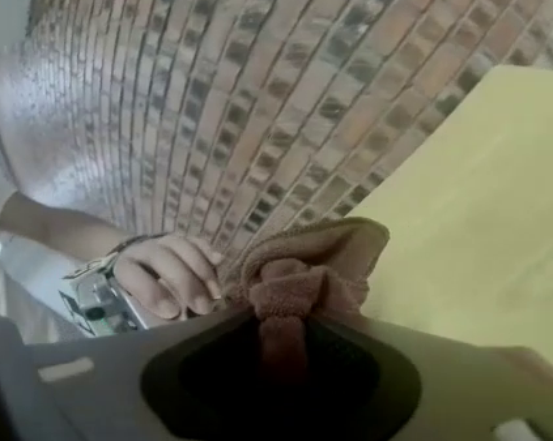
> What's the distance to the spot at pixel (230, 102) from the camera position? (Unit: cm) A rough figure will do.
~41 cm
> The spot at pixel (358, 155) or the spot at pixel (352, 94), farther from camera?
the spot at pixel (358, 155)
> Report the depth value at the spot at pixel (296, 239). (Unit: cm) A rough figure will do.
~11 cm
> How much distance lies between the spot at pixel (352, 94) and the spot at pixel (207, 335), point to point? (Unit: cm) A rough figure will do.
~43 cm
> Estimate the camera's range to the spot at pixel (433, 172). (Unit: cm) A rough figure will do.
~28 cm
